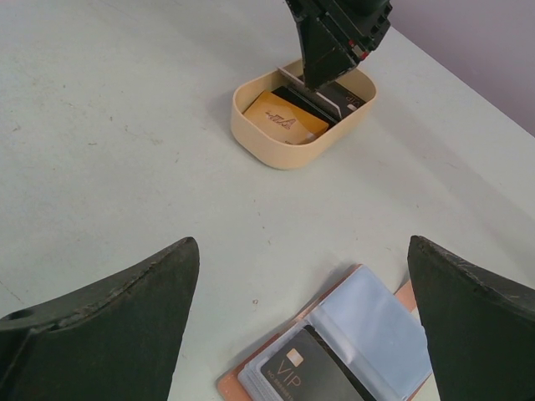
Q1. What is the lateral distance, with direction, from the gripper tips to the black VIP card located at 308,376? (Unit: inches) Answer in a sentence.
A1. In the left-right direction, the black VIP card located at 308,376 is displaced from the claw by 0.1 inches to the right.

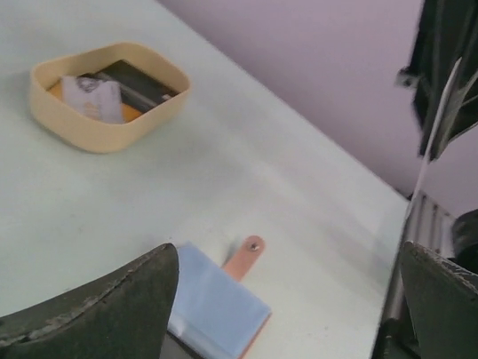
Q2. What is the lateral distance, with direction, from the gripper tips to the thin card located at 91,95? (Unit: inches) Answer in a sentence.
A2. In the left-right direction, the thin card located at 91,95 is displaced from the claw by 8.4 inches to the left.

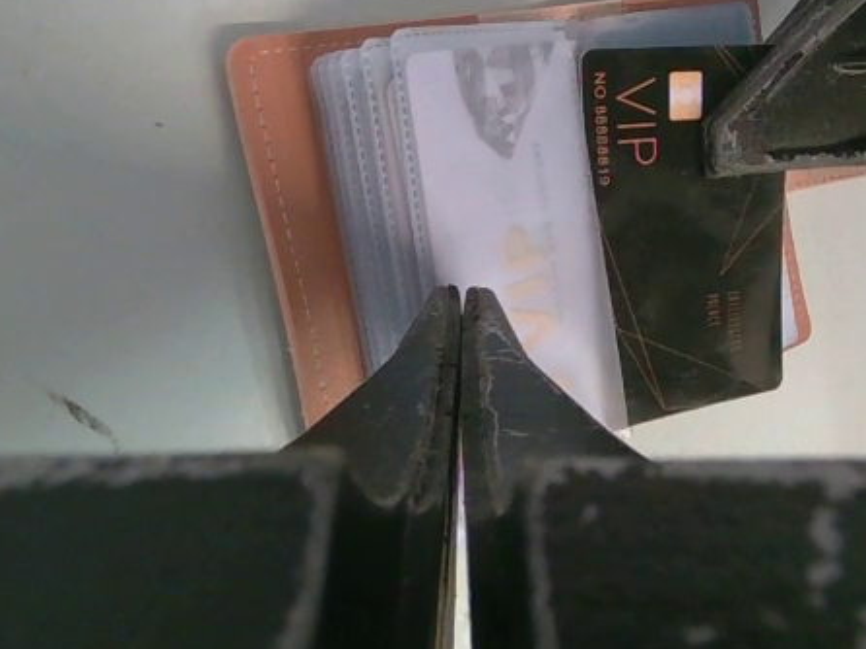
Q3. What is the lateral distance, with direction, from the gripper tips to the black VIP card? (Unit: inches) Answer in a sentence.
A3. In the left-right direction, the black VIP card is displaced from the claw by 2.1 inches to the right.

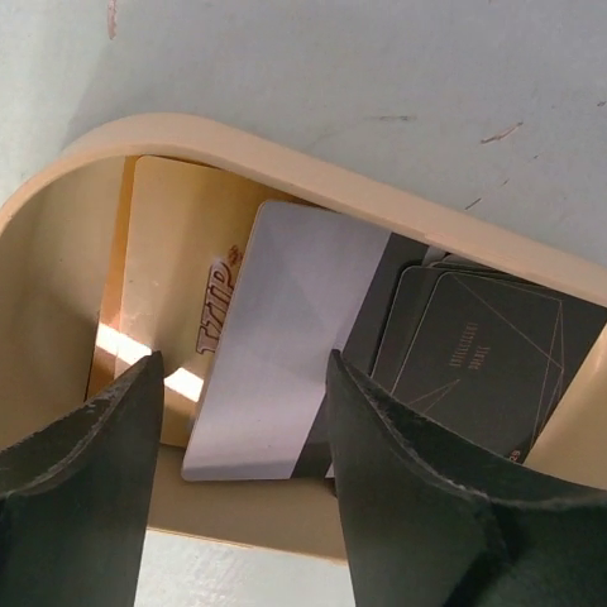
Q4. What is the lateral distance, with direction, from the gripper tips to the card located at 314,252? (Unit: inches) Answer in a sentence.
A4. In the left-right direction, the card located at 314,252 is displaced from the claw by 0.7 inches to the right.

